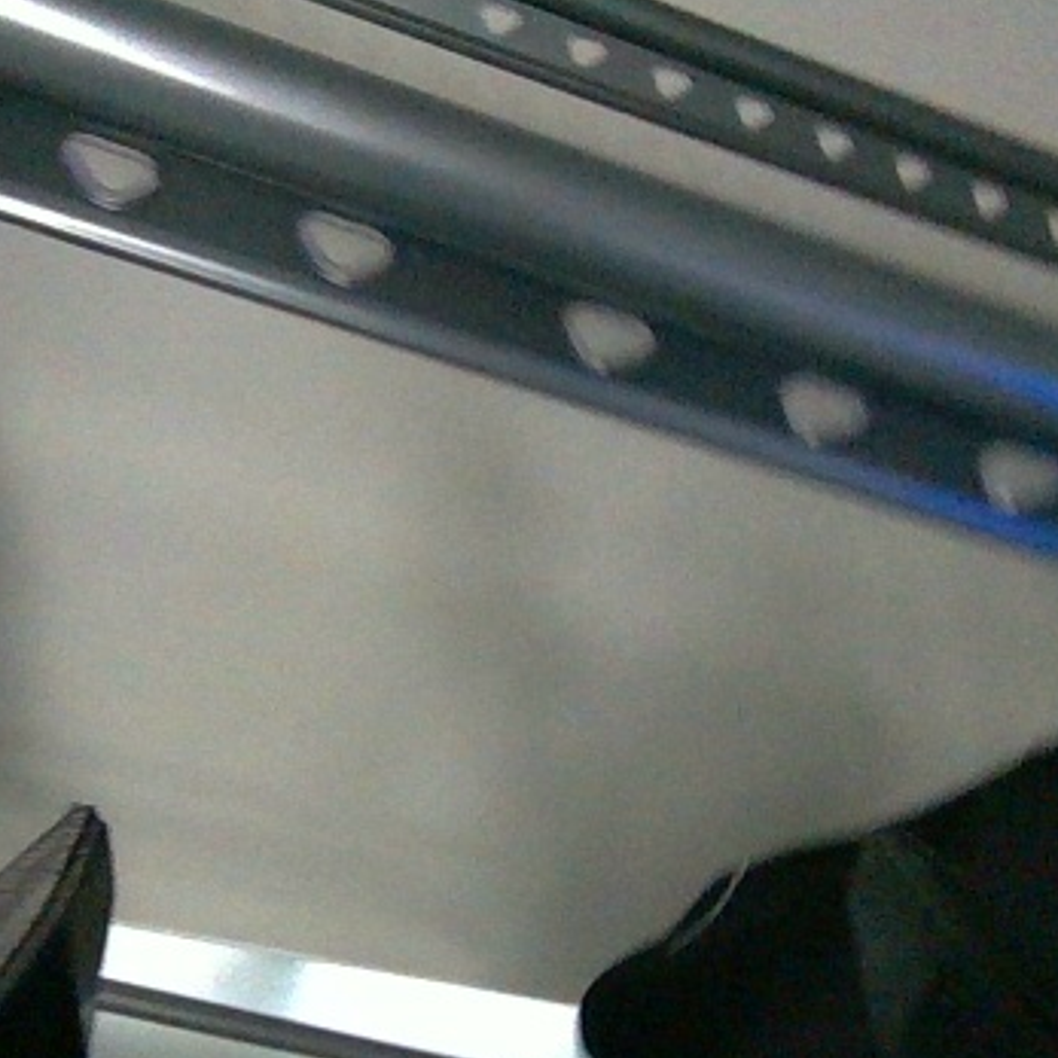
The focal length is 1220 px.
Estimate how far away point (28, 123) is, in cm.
26.3
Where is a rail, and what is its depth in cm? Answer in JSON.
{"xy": [364, 254], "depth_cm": 27.5}
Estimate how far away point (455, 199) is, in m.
0.263
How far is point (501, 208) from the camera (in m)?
0.263
